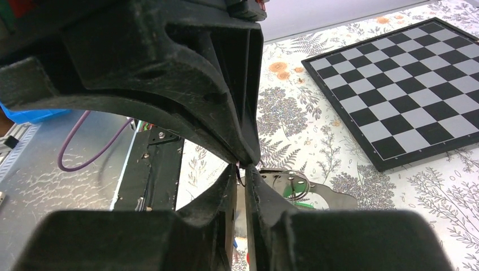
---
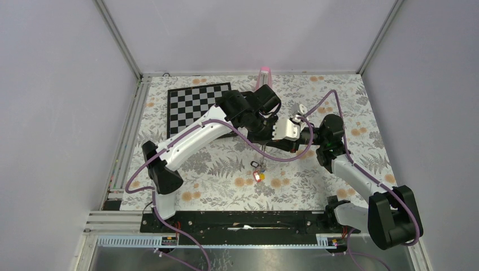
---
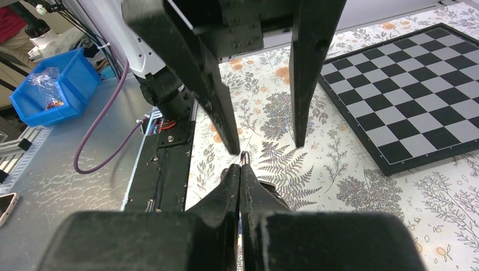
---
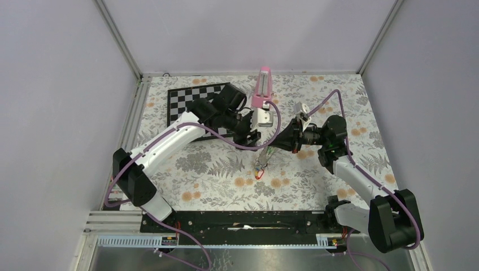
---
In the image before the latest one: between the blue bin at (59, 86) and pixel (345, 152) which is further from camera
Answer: The blue bin at (59, 86) is the farther one.
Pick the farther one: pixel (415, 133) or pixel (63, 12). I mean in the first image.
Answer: Pixel (415, 133) is farther.
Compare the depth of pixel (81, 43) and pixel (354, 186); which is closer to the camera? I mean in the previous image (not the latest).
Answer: Pixel (354, 186), I think.
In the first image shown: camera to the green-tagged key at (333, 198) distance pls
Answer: That's 358 mm.
